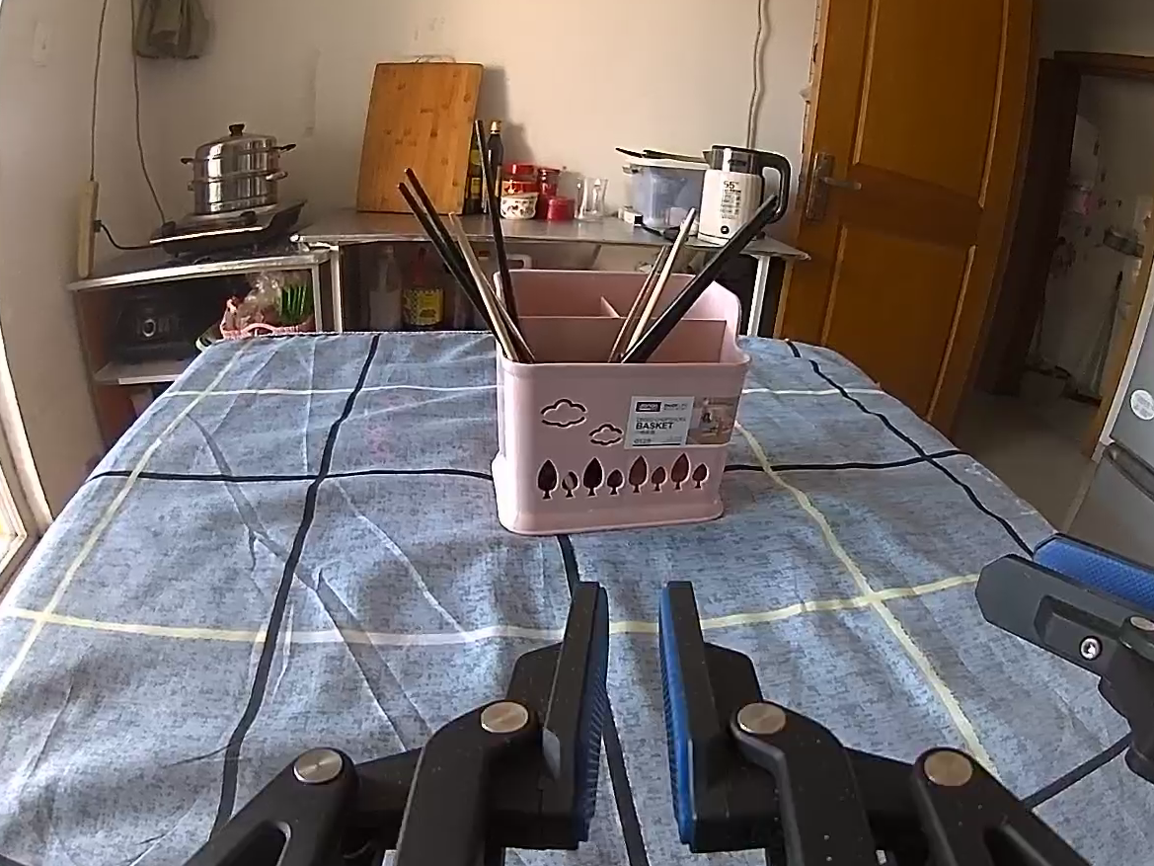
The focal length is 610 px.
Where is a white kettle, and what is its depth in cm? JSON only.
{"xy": [736, 181], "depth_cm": 129.8}
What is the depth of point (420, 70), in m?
1.354
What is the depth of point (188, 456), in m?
0.373
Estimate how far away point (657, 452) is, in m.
0.368
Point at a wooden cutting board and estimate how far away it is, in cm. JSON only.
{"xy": [424, 105], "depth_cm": 139.1}
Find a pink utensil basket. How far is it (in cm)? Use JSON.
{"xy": [605, 443], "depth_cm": 35.5}
